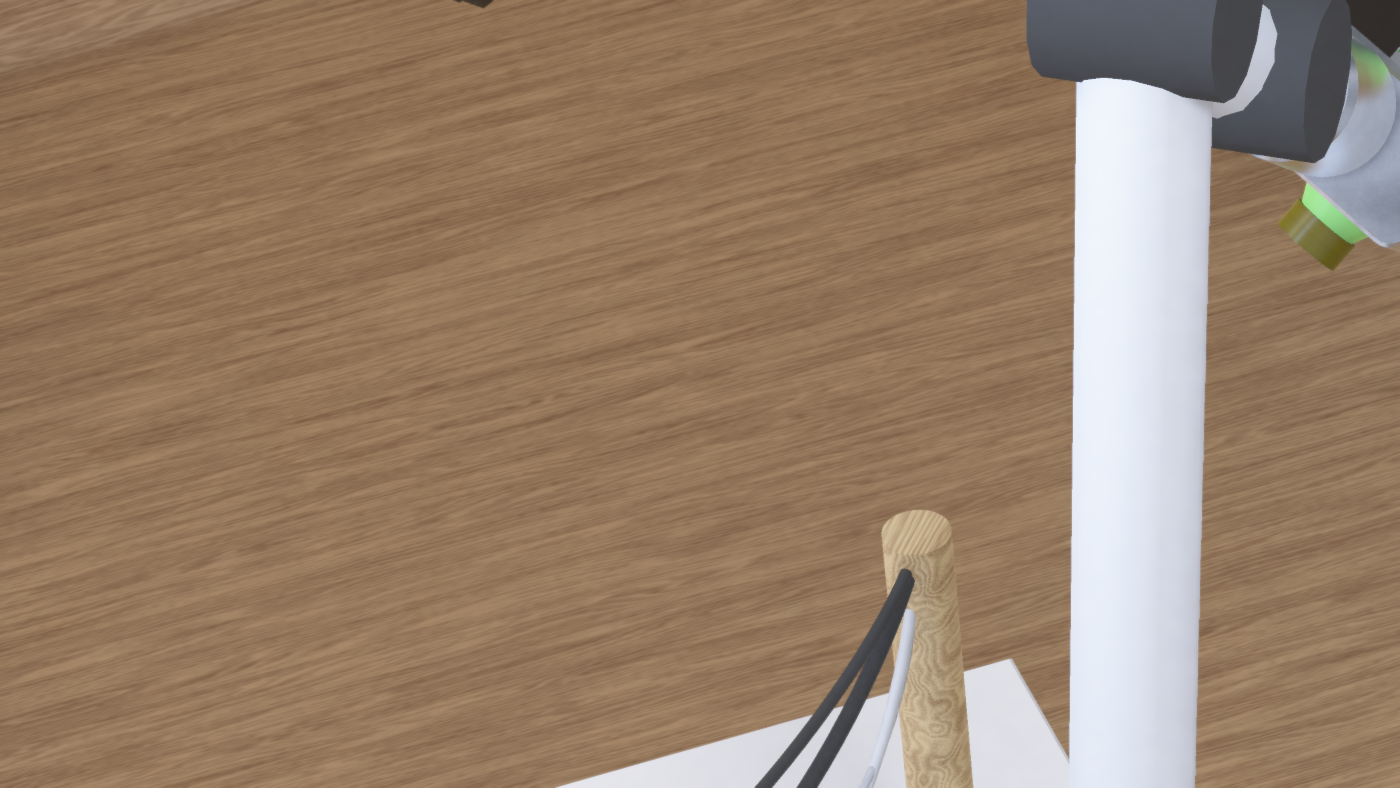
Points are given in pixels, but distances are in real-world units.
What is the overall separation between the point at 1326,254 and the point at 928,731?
10.71 inches

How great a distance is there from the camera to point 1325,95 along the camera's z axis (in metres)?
1.644

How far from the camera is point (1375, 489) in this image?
3.611 m

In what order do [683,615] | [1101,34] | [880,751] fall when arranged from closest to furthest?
[1101,34] < [880,751] < [683,615]

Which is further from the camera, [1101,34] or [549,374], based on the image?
[549,374]

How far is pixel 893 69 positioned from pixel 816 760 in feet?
7.330

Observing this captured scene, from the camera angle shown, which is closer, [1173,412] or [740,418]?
[1173,412]

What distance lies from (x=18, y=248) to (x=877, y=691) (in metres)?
0.948

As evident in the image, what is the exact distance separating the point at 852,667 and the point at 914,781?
13.7 cm

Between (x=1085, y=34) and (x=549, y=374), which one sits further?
(x=549, y=374)

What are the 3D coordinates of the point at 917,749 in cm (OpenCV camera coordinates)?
(9.2, 15.1, 204.6)

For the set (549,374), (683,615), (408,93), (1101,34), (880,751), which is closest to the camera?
(1101,34)

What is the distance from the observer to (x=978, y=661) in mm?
3502

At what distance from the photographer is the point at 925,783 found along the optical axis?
2056mm

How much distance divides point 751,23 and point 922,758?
2195 millimetres

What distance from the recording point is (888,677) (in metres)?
3.497

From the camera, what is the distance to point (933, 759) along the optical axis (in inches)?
80.57

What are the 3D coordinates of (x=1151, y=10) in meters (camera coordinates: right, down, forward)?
(0.145, -0.123, 1.543)

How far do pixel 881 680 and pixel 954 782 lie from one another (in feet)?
4.723

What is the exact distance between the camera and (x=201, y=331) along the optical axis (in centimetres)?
391.3

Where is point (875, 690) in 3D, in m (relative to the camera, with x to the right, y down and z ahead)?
(0.127, 0.215, 3.488)

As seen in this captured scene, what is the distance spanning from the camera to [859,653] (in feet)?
6.384

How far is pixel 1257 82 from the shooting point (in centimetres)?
161.8
